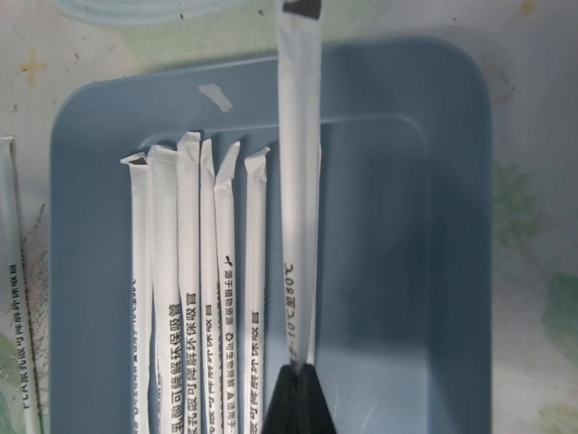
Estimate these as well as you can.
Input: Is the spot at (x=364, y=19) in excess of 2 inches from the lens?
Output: yes
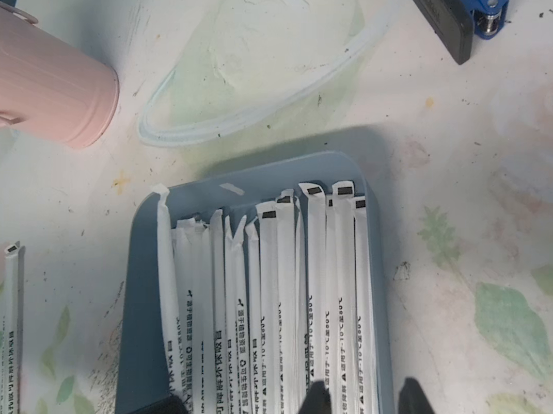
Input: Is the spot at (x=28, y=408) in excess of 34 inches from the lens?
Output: no
